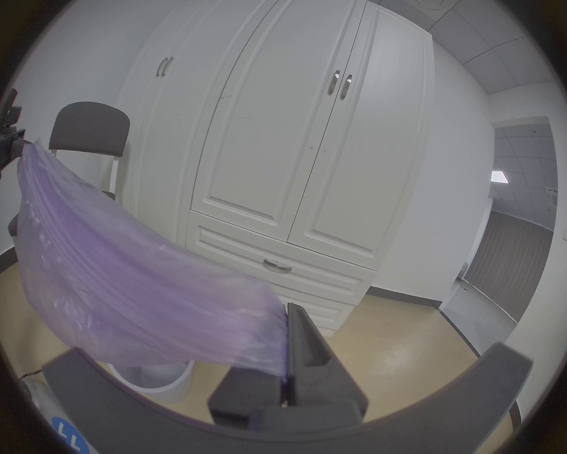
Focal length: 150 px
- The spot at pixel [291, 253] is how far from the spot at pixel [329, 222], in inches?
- 6.9 inches
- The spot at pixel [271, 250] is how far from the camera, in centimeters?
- 56.2 centimeters
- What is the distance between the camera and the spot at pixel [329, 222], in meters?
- 0.530 meters
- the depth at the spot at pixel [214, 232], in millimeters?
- 557 millimeters
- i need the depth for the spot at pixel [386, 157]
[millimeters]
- 454 millimeters
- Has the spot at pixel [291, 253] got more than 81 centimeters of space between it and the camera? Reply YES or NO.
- NO
